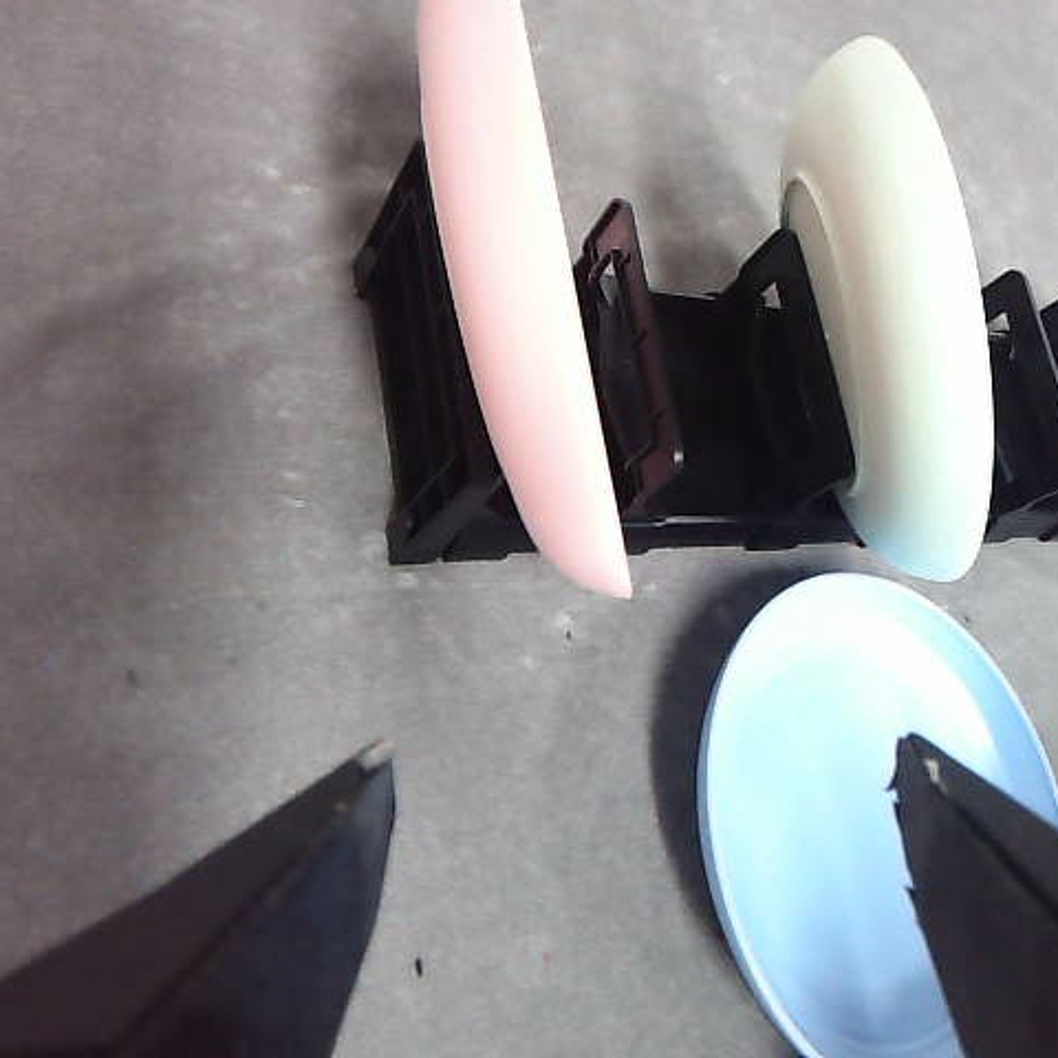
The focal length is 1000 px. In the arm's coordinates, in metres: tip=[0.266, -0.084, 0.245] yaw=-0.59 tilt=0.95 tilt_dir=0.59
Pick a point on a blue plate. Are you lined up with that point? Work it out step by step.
Blue plate: pixel (862, 816)
Spot straight below the gripper: (300, 947)
Error right in the image ≈ 0.214 m
Error up in the image ≈ 0.058 m
Image right, in the arm's axes = (cos(yaw), sin(yaw)) = (cos(-0.59), sin(-0.59)) = (0.831, -0.556)
Image up, in the arm's axes = (-sin(yaw), cos(yaw)) = (0.556, 0.831)
Move = error right × image right + error up × image up = 0.214 × (0.831, -0.556) + 0.058 × (0.556, 0.831) = (0.210, -0.071) m
Goal = tip + move = (0.266, -0.084) + (0.210, -0.071) = (0.476, -0.155) m
Distance to move = √(0.210² + (-0.071)²) = 0.222 m
Lined up (within 0.02 m)? 0.222 ≥ 0.02, so no
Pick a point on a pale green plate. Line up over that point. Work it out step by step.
Pale green plate: pixel (895, 307)
Spot straight below the gripper: (300, 947)
Error right in the image ≈ 0.118 m
Error up in the image ≈ 0.169 m
Image right, in the arm's axes = (cos(yaw), sin(yaw)) = (cos(-0.59), sin(-0.59)) = (0.831, -0.556)
Image up, in the arm's axes = (-sin(yaw), cos(yaw)) = (0.556, 0.831)
Move = error right × image right + error up × image up = 0.118 × (0.831, -0.556) + 0.169 × (0.556, 0.831) = (0.192, 0.075) m
Goal = tip + move = (0.266, -0.084) + (0.192, 0.075) = (0.458, -0.009) m
Distance to move = √(0.192² + 0.075²) = 0.206 m
Lined up to begin with (within 0.02 m)? 0.206 ≥ 0.02, so no
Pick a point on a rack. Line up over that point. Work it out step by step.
Rack: pixel (699, 395)
Spot straight below the gripper: (300, 947)
Error right in the image ≈ 0.128 m
Error up in the image ≈ 0.224 m
Image right, in the arm's axes = (cos(yaw), sin(yaw)) = (cos(-0.59), sin(-0.59)) = (0.831, -0.556)
Image up, in the arm's axes = (-sin(yaw), cos(yaw)) = (0.556, 0.831)
Move = error right × image right + error up × image up = 0.128 × (0.831, -0.556) + 0.224 × (0.556, 0.831) = (0.231, 0.115) m
Goal = tip + move = (0.266, -0.084) + (0.231, 0.115) = (0.497, 0.031) m
Distance to move = √(0.231² + 0.115²) = 0.258 m
Lined up to begin with (within 0.02 m)? 0.258 ≥ 0.02, so no
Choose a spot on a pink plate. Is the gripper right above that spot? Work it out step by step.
Pink plate: pixel (501, 287)
Spot straight below the gripper: (300, 947)
Error right in the image ≈ -0.007 m, after correcting for the viewing angle (in raw pixels, the point is right of the landing spot)
Error up in the image ≈ 0.120 m
Image right, in the arm's axes = (cos(yaw), sin(yaw)) = (cos(-0.59), sin(-0.59)) = (0.831, -0.556)
Image up, in the arm's axes = (-sin(yaw), cos(yaw)) = (0.556, 0.831)
Move = error right × image right + error up × image up = -0.007 × (0.831, -0.556) + 0.120 × (0.556, 0.831) = (0.061, 0.104) m
Goal = tip + move = (0.266, -0.084) + (0.061, 0.104) = (0.327, 0.020) m
Distance to move = √(0.061² + 0.104²) = 0.121 m
Lined up (within 0.02 m)? 0.121 ≥ 0.02, so no
